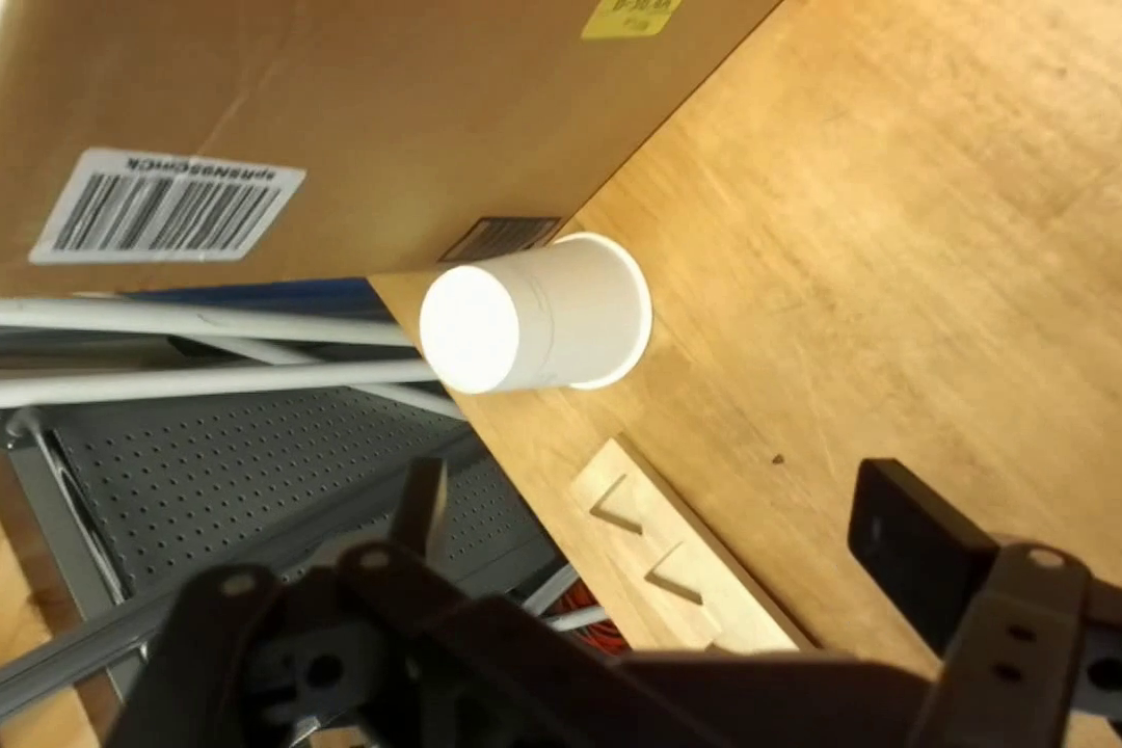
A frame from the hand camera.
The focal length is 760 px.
For a 20 cm opening, is the upturned white cup narrow enough? Yes.
What is the distance between the camera and the notched wooden strip? Tell me briefly. About 41.7 cm from the camera.
how far is it the notched wooden strip at (687, 556) to the upturned white cup at (546, 313)
Tell me briefly. Around 16.1 cm, point to point.
